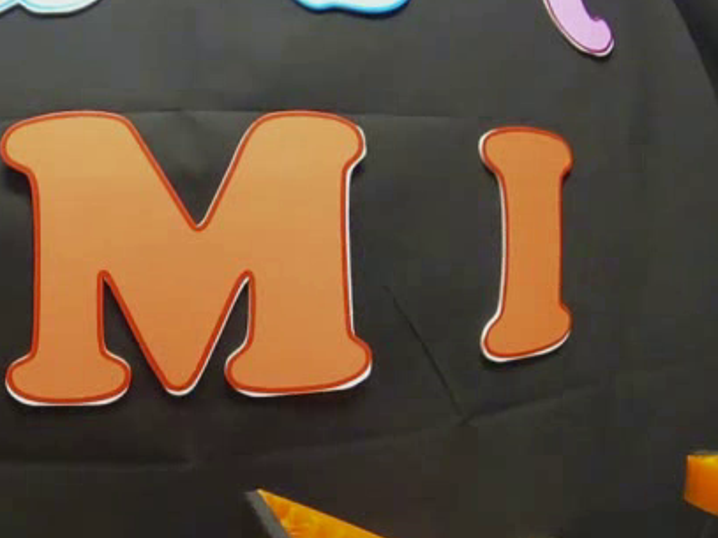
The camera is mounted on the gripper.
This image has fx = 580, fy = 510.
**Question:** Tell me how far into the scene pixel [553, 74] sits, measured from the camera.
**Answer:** approximately 0.747 metres

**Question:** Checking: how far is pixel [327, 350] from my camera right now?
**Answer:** approximately 0.590 metres

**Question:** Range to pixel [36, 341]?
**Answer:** approximately 0.469 metres

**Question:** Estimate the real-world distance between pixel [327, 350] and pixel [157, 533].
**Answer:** approximately 0.302 metres

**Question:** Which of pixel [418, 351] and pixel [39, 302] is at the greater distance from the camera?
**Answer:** pixel [418, 351]

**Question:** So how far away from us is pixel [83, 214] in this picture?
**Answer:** approximately 0.484 metres

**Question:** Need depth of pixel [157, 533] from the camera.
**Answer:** approximately 0.547 metres

